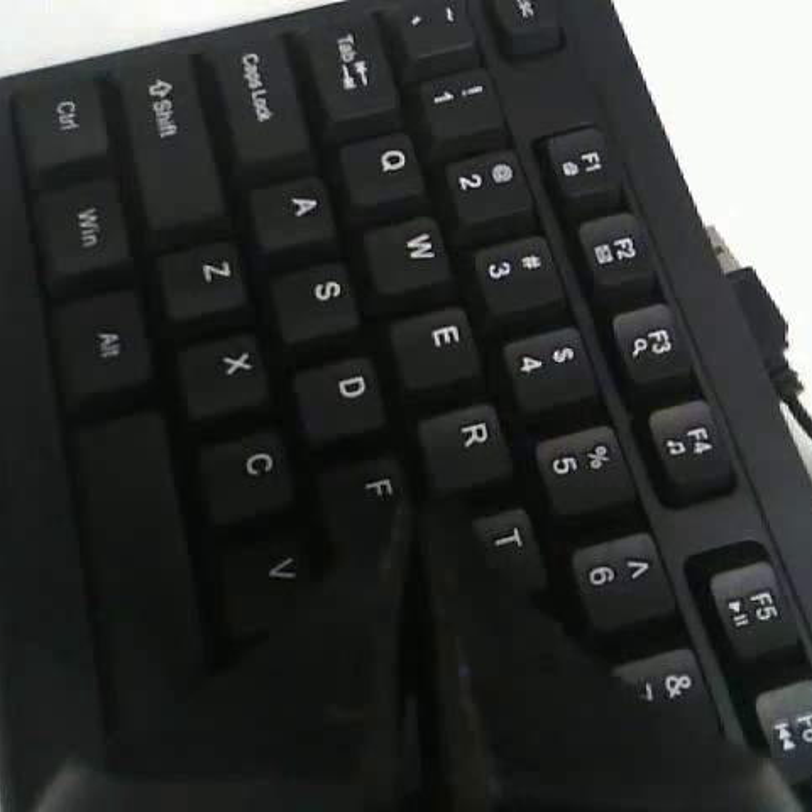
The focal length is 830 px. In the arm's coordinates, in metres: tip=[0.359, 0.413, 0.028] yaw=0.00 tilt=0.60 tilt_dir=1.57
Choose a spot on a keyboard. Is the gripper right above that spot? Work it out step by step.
Keyboard: pixel (296, 269)
Going straight down, the gripper lands at: (410, 603)
Gap right in the picture: about -0.022 m
Gap up in the picture: about 0.059 m
Picture right, in the arm's axes = (cos(yaw), sin(yaw)) = (cos(0.00), sin(0.00)) = (1.000, 0.000)
Picture up, in the arm's axes = (-sin(yaw), cos(yaw)) = (0.000, 1.000)
Move = gap right * picture right + gap up * picture up = -0.022 * (1.000, 0.000) + 0.059 * (0.000, 1.000) = (-0.022, 0.059) m
Goal = tip + move = (0.359, 0.413) + (-0.022, 0.059) = (0.337, 0.472) m
Length of the move = sqrt((-0.022)^2 + 0.059^2) = 0.063 m
Lined up (within 0.02 m)? 0.063 >= 0.02, so no
